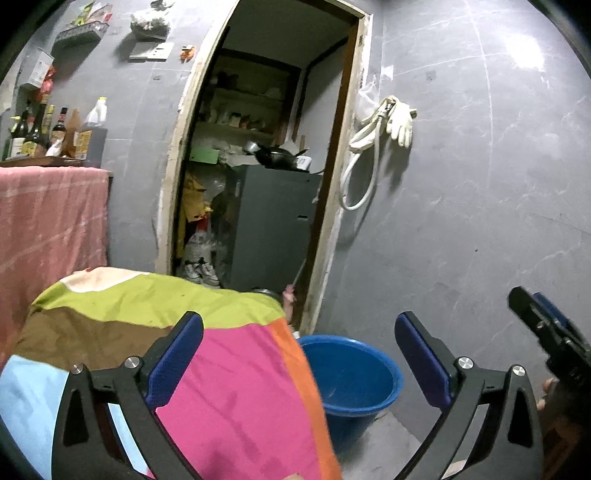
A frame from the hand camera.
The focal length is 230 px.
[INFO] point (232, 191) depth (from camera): 134.6 centimetres.
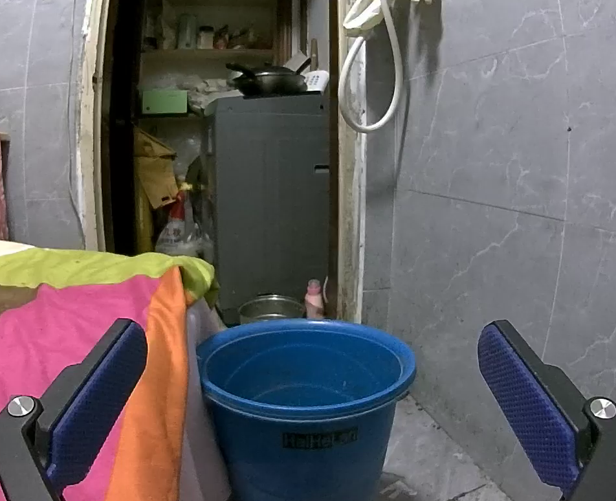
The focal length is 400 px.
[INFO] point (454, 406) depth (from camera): 84.1 centimetres.
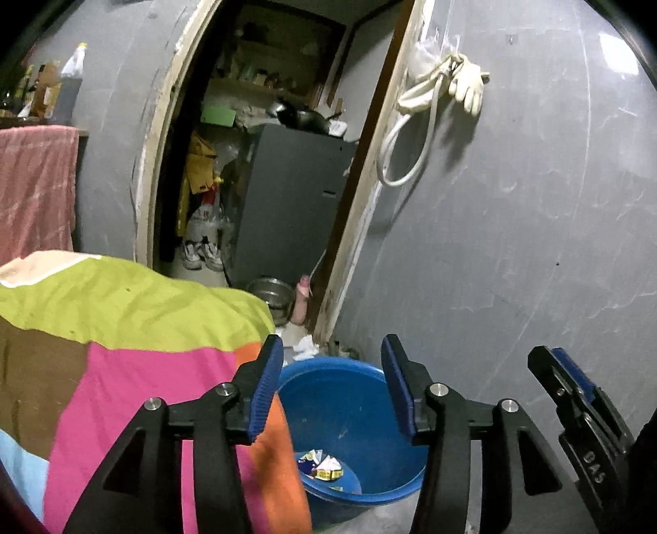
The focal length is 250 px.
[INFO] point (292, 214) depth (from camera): 112.8 centimetres.
